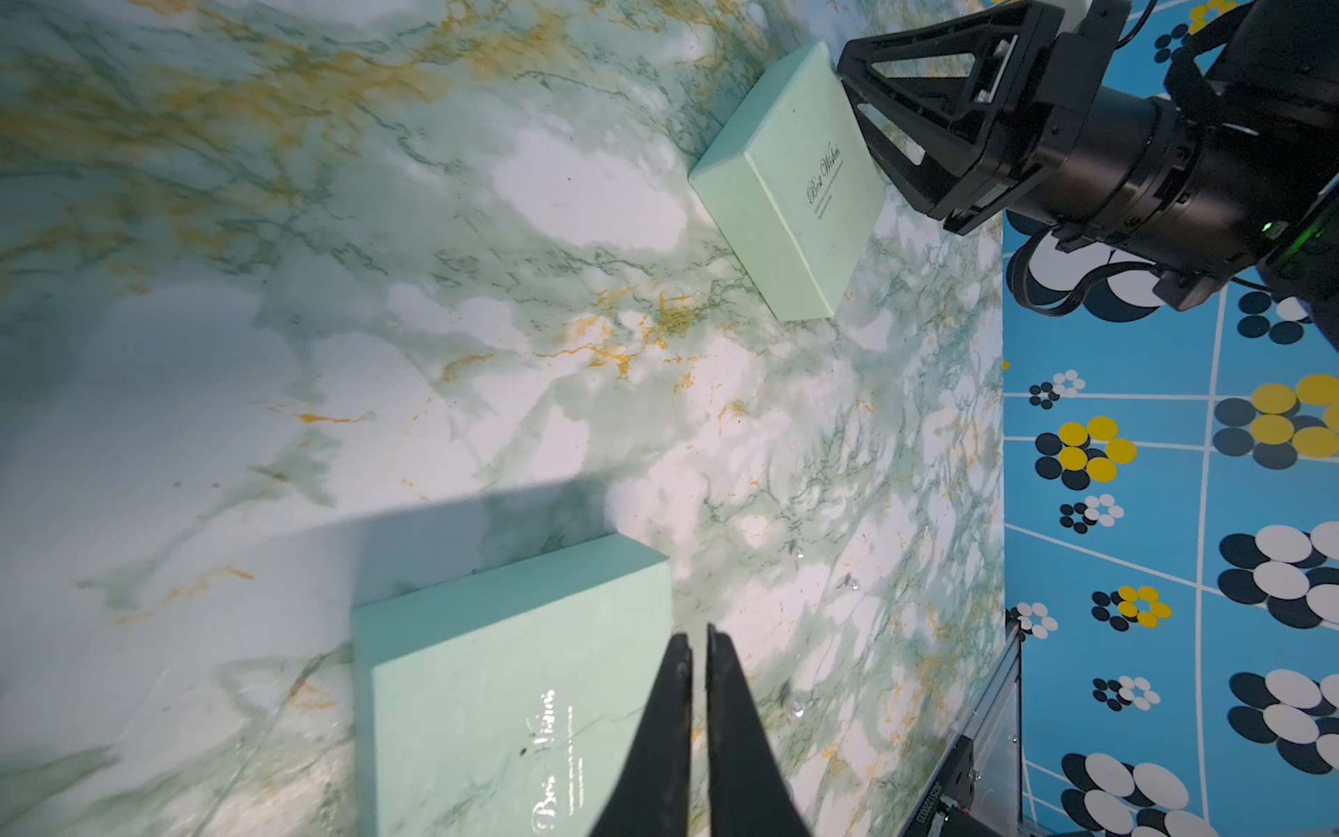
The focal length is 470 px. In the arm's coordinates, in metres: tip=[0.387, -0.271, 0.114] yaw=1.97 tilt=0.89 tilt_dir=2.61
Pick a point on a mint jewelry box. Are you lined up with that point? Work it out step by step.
Mint jewelry box: at (788, 181)
Where the gripper would land, going straight down: (495, 559)
Offset right in the image ≈ 0.117 m
Offset up in the image ≈ 0.145 m
Image right, in the arm's axes = (cos(yaw), sin(yaw)) = (cos(1.97), sin(1.97)) = (-0.389, 0.921)
Image up, in the arm's axes = (-sin(yaw), cos(yaw)) = (-0.921, -0.389)
Move = offset right · image right + offset up · image up = 0.117 · (-0.389, 0.921) + 0.145 · (-0.921, -0.389) = (-0.179, 0.051) m
New position = tip + move = (0.387, -0.271) + (-0.179, 0.051) = (0.208, -0.220) m
Length of the move = √((-0.179)² + 0.051²) = 0.186 m
Lined up (within 0.02 m)? 0.186 ≥ 0.02, so no
